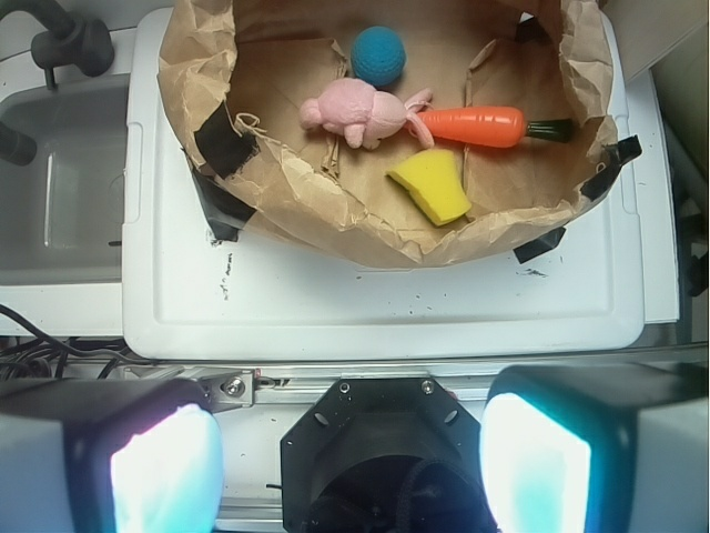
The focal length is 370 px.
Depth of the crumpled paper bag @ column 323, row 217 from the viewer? Approximately 16.5 centimetres.
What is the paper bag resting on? A white plastic lid or tray
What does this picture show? It shows a few small toys and a yellow foam-like piece in an open brown paper bag, seen from above a robot gripper.
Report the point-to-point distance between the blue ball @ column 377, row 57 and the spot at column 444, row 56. Approximately 6.6 centimetres.
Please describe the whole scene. An open brown paper bag, held with black tape, sits on a white plastic surface and holds a blue ball, a pink plush toy, a toy carrot and a yellow piece that looks like foam. A grey sink with a dark faucet is on the left. Black gripper parts and two bright bluish-white glows are at the bottom.
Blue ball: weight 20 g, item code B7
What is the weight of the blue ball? 20 g
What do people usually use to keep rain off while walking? An umbrella
